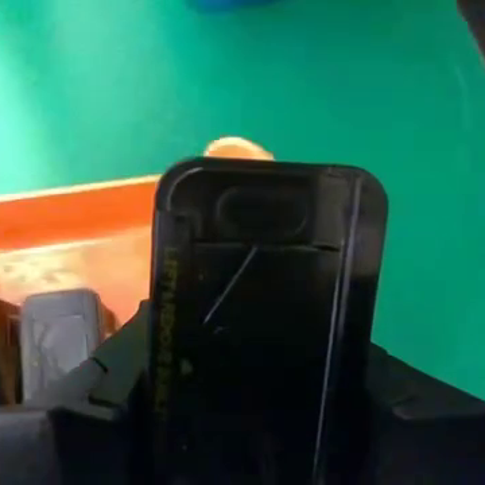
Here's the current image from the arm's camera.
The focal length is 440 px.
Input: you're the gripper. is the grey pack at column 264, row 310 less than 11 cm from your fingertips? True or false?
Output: True
